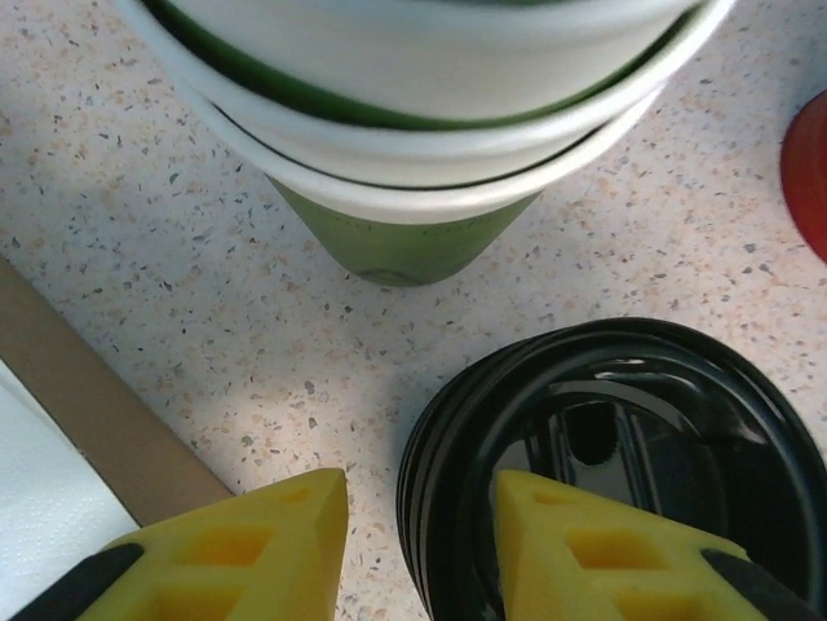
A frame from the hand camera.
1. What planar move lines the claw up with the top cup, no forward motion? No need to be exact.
Left: 4 millimeters / up: 72 millimeters
